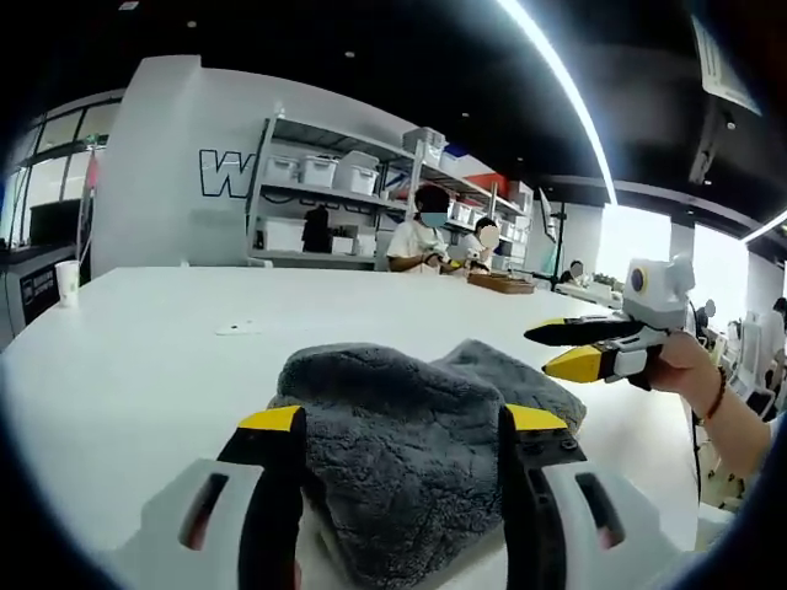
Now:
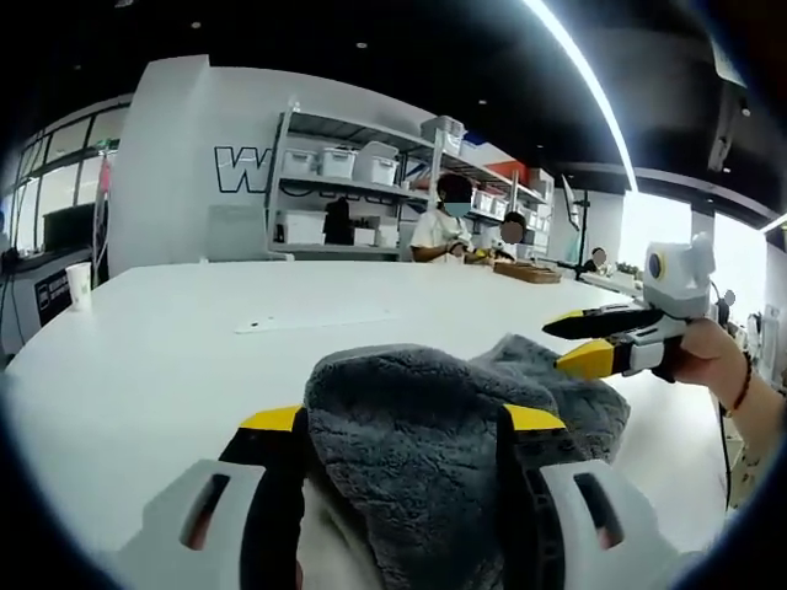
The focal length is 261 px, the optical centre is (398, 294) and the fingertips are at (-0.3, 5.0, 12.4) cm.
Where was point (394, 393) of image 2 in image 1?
[353, 384]
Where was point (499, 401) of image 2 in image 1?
[447, 395]
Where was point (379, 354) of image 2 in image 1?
[340, 350]
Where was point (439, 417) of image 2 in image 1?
[391, 406]
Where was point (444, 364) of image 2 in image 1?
[396, 361]
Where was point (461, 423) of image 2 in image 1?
[409, 411]
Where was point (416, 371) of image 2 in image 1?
[371, 366]
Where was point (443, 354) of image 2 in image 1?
[397, 353]
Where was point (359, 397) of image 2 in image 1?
[324, 387]
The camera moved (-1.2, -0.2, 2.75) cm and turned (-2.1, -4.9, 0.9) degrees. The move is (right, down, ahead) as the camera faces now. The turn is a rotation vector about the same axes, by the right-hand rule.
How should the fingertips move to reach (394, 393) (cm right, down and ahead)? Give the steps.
Same point in image 1: (353, 384)
Lens distortion: small
Without the rotation = (353, 384) rotated by (2.1, 4.9, -0.9) degrees = (377, 373)
Disparity in y = 373 − 393 = -20 px
Pixels from centre = 373 − 294 = 79 px
Depth = (focal length × move down − pixels from centre × move ahead) / disparity = (261 × (-0.2) − 79 × 2.75) / (-20) = (-52.2 − 217.25) / (-20) = -269.45 / (-20) = 13.5 cm
Right of the camera ≈ -0.2 cm
Down from the camera ≈ 5.4 cm
From the fingertips = (right, down, depth) − fingertips = (-0.2, 5.4, 13.5) − (-0.3, 5.0, 12.4) = (0.1, 0.4, 1.1) cm
Would closing now pinch that exact spot? maybe
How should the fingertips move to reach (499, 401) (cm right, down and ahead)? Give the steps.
Same point in image 1: (447, 395)
Lens distortion: too large to triangulate
Estimated depth ≈ 13.8 cm
Right of the camera ≈ 6.1 cm
Down from the camera ≈ 6.4 cm
From the fingertips = (right, down, depth) − fingertips = (6.1, 6.4, 13.8) − (-0.3, 5.0, 12.4) = (6.4, 1.4, 1.4) cm
Would closing now pinch that exact spot? no
